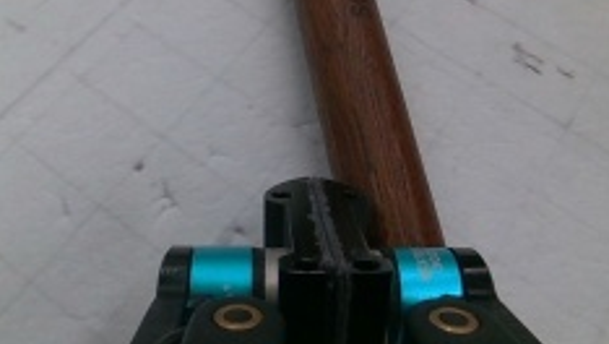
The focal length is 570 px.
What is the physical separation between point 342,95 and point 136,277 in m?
0.051

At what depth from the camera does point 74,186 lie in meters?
0.112

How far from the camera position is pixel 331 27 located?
0.103m

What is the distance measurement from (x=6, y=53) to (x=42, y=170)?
0.104 feet

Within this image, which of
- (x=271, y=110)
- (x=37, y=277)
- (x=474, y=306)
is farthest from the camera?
(x=271, y=110)

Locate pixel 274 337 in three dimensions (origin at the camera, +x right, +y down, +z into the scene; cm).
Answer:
(-0.4, 1.9, 6.5)

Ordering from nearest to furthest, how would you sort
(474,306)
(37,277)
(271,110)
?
(474,306)
(37,277)
(271,110)

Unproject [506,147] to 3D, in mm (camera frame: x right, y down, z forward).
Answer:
(45, -5, 131)

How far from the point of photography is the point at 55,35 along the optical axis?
12.8 cm

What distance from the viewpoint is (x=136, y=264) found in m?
0.107

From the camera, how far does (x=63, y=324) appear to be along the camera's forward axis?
100 millimetres

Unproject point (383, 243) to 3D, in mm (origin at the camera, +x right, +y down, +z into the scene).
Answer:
(12, 11, 91)

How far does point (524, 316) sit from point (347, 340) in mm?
55

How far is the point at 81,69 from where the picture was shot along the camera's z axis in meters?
0.125

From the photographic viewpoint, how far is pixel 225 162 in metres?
0.119

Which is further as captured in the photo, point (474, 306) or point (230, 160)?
point (230, 160)

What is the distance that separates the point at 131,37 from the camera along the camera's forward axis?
130 mm

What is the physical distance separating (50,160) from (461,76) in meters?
0.095

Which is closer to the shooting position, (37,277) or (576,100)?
(37,277)

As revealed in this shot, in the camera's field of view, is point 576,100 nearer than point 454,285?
No

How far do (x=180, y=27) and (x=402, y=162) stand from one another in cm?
6.8

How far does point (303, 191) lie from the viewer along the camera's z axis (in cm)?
9.0
